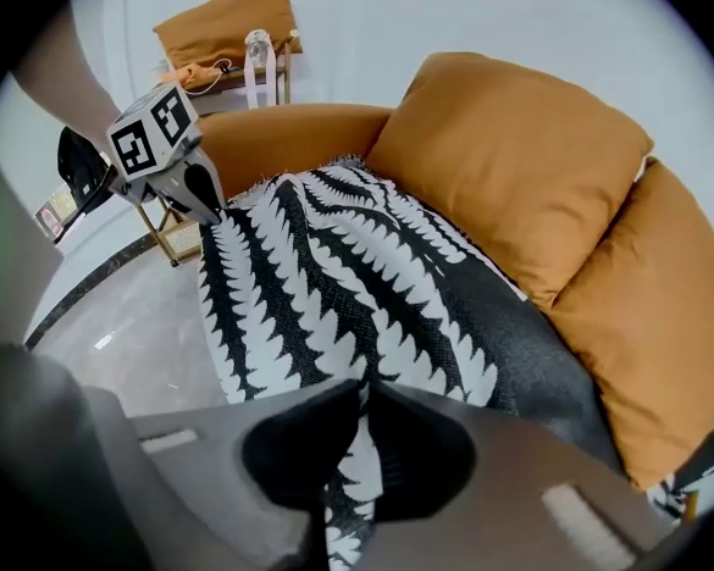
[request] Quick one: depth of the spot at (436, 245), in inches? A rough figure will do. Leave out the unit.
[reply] 10
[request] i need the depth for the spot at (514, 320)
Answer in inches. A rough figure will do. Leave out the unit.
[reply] 7
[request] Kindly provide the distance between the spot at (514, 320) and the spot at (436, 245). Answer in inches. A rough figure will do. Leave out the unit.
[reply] 6
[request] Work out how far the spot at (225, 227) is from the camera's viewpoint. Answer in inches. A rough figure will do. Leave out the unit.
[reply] 9
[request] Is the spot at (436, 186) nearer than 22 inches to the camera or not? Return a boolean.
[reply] True
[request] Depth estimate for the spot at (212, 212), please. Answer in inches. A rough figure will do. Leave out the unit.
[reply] 9
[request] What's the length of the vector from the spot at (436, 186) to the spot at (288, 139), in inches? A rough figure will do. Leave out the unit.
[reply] 13
